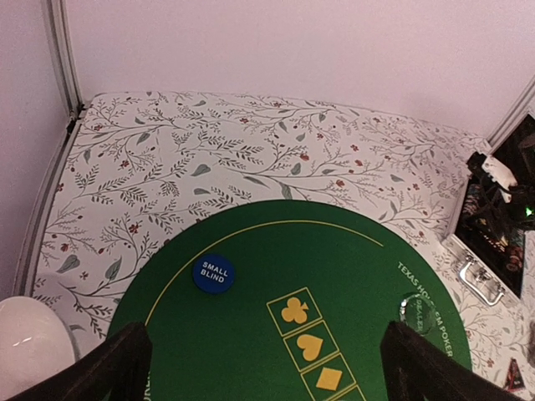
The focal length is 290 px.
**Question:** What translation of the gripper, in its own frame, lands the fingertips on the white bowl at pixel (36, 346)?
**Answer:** 239 mm left / 140 mm down / 52 mm forward

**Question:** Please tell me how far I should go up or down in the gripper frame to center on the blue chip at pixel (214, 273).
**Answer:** 128 mm down

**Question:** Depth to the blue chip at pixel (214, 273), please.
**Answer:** 316 mm

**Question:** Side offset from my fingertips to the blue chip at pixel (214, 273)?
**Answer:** 59 mm left

